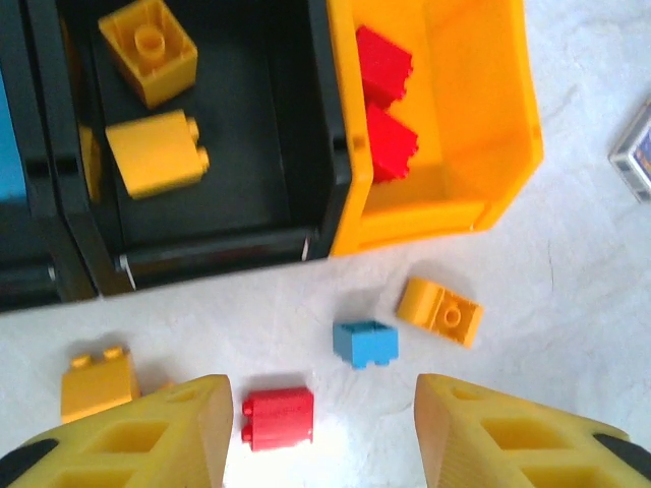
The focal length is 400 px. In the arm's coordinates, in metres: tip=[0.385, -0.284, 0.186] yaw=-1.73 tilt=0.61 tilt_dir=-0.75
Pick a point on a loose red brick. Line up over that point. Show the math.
Loose red brick: pixel (278, 417)
Where the gripper would land: (223, 313)
Offset right in the picture ≈ 0.031 m
Offset up in the picture ≈ -0.062 m
Picture right, in the arm's axes = (cos(yaw), sin(yaw)) = (cos(-1.73), sin(-1.73)) = (-0.159, -0.987)
Picture up, in the arm's axes = (-sin(yaw), cos(yaw)) = (0.987, -0.159)
Move = offset right × picture right + offset up × picture up = 0.031 × (-0.159, -0.987) + (-0.062) × (0.987, -0.159) = (-0.066, -0.021) m
New position = tip + move = (0.385, -0.284) + (-0.066, -0.021) = (0.319, -0.305) m
Distance to move = √((-0.066)² + (-0.021)²) = 0.069 m
Lined up before moving (within 0.02 m)? 0.069 ≥ 0.02, so no
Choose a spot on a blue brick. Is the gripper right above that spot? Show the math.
Blue brick: pixel (365, 344)
Where the gripper would land: (223, 313)
Offset right in the picture ≈ 0.080 m
Offset up in the picture ≈ -0.019 m
Picture right, in the arm's axes = (cos(yaw), sin(yaw)) = (cos(-1.73), sin(-1.73)) = (-0.159, -0.987)
Picture up, in the arm's axes = (-sin(yaw), cos(yaw)) = (0.987, -0.159)
Move = offset right × picture right + offset up × picture up = 0.080 × (-0.159, -0.987) + (-0.019) × (0.987, -0.159) = (-0.031, -0.076) m
New position = tip + move = (0.385, -0.284) + (-0.031, -0.076) = (0.354, -0.360) m
Distance to move = √((-0.031)² + (-0.076)²) = 0.082 m
Lined up (within 0.02 m)? 0.082 ≥ 0.02, so no
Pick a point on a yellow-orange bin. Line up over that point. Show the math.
Yellow-orange bin: pixel (478, 113)
Where the gripper would land: (223, 313)
Offset right in the picture ≈ 0.158 m
Offset up in the picture ≈ 0.129 m
Picture right, in the arm's axes = (cos(yaw), sin(yaw)) = (cos(-1.73), sin(-1.73)) = (-0.159, -0.987)
Picture up, in the arm's axes = (-sin(yaw), cos(yaw)) = (0.987, -0.159)
Move = offset right × picture right + offset up × picture up = 0.158 × (-0.159, -0.987) + 0.129 × (0.987, -0.159) = (0.102, -0.176) m
New position = tip + move = (0.385, -0.284) + (0.102, -0.176) = (0.487, -0.460) m
Distance to move = √(0.102² + (-0.176)²) = 0.203 m
Lined up before moving (within 0.02 m)? 0.203 ≥ 0.02, so no
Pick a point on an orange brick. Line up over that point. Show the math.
Orange brick: pixel (439, 310)
Where the gripper would land: (223, 313)
Offset right in the picture ≈ 0.144 m
Offset up in the picture ≈ -0.002 m
Picture right, in the arm's axes = (cos(yaw), sin(yaw)) = (cos(-1.73), sin(-1.73)) = (-0.159, -0.987)
Picture up, in the arm's axes = (-sin(yaw), cos(yaw)) = (0.987, -0.159)
Move = offset right × picture right + offset up × picture up = 0.144 × (-0.159, -0.987) + (-0.002) × (0.987, -0.159) = (-0.025, -0.142) m
New position = tip + move = (0.385, -0.284) + (-0.025, -0.142) = (0.360, -0.426) m
Distance to move = √((-0.025)² + (-0.142)²) = 0.144 m
Lined up before moving (within 0.02 m)? 0.144 ≥ 0.02, so no
